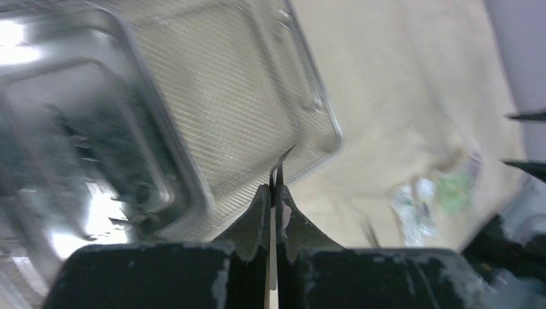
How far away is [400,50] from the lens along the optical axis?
0.508 m

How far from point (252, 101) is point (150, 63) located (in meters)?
0.128

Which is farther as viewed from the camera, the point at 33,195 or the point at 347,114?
the point at 347,114

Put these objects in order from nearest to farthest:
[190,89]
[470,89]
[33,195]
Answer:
1. [33,195]
2. [190,89]
3. [470,89]

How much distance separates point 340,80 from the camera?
17.30 inches

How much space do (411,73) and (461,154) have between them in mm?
217

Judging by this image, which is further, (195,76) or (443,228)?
(443,228)

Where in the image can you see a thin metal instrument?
[281,161]

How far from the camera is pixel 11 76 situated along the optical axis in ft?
0.845

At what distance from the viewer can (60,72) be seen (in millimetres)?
275

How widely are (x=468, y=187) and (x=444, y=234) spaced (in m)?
0.105

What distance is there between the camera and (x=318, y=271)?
3.1cm

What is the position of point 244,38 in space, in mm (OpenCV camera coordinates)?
(-44, -154, 365)

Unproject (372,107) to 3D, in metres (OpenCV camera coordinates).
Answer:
(0.161, -0.082, 0.472)

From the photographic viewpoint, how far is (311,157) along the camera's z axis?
0.366 meters

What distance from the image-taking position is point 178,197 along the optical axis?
322mm

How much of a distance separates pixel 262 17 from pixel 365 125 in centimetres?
23.3

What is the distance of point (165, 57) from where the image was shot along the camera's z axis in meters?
0.320
